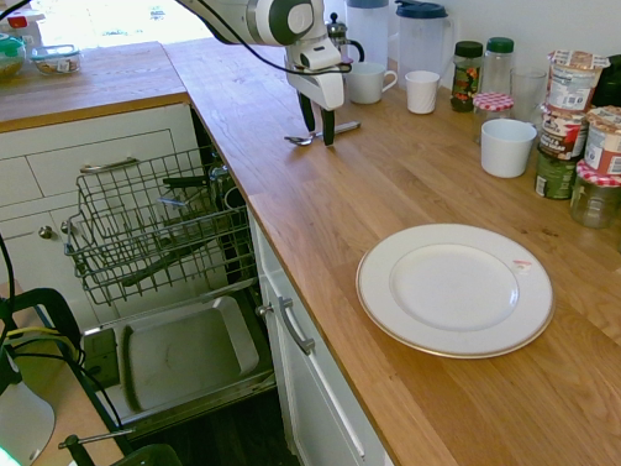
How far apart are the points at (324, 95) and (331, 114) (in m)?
0.073
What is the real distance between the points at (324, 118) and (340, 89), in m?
0.081
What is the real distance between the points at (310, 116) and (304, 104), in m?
0.032
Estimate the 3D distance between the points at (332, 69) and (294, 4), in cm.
14.0
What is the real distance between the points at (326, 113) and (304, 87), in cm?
7.7
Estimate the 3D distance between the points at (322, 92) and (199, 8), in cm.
24.5
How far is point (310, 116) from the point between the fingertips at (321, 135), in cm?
5.1
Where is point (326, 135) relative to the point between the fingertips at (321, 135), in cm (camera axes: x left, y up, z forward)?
-1.7, -0.8, -5.4
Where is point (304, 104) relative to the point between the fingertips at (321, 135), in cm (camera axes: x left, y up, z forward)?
3.6, 6.5, -0.9
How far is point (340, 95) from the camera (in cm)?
90.0
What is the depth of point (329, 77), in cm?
87.8
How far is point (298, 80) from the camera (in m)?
0.986
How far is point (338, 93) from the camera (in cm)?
89.7
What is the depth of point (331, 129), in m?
0.978
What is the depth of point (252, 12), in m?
0.779
